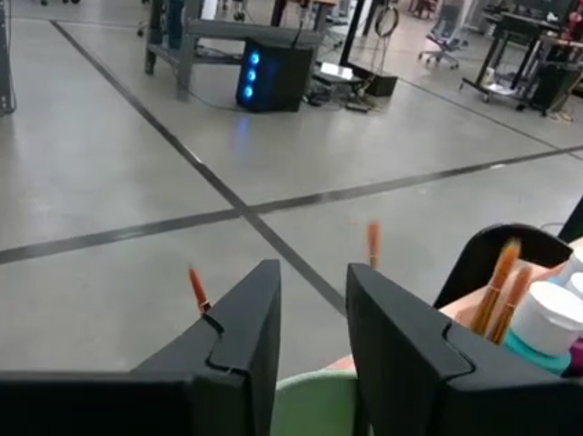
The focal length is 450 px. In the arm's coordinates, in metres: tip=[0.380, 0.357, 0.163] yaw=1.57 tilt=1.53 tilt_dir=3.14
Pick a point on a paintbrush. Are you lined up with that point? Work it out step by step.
Paintbrush: at (506, 318)
Spot straight below the gripper: (280, 398)
Gap right in the image ≈ 0.115 m
Gap up in the image ≈ 0.087 m
Image right, in the arm's axes = (cos(yaw), sin(yaw)) = (cos(1.57), sin(1.57)) = (0.001, 1.000)
Image up, in the arm's axes = (-sin(yaw), cos(yaw)) = (-1.000, 0.001)
Move = gap right × image right + gap up × image up = 0.115 × (0.001, 1.000) + 0.087 × (-1.000, 0.001) = (-0.087, 0.115) m
Target = tip + move = (0.380, 0.357) + (-0.087, 0.115) = (0.293, 0.472) m
Length of the move = √((-0.087)² + 0.115²) = 0.144 m
Lined up (within 0.02 m)? 0.144 ≥ 0.02, so no
